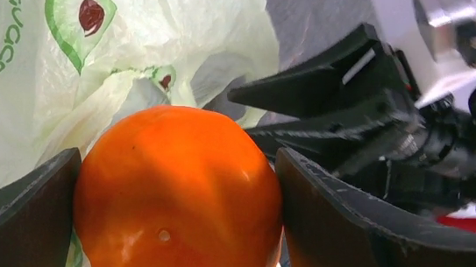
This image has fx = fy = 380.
the round orange plastic toy fruit located at (179,191) depth:
112 mm
